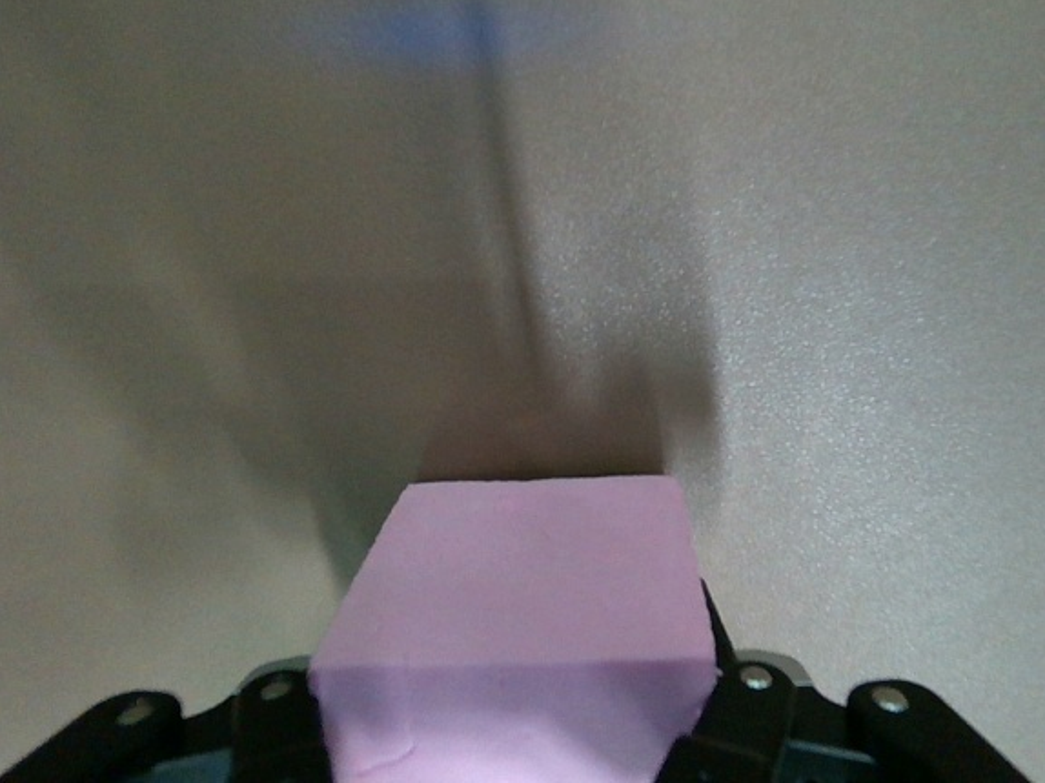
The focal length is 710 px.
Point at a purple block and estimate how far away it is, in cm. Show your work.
Pixel: (517, 638)
Opposite edges: (330, 630), (709, 630)
Span in the image = 709 - 330 = 379 px
Physical span ≈ 6.2 cm
Depth = focal length × physical span / span in the image = 710 × 6.2 / 379 = 11.6 cm
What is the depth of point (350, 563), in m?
0.178
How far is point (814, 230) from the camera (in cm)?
15.3
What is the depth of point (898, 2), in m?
0.142
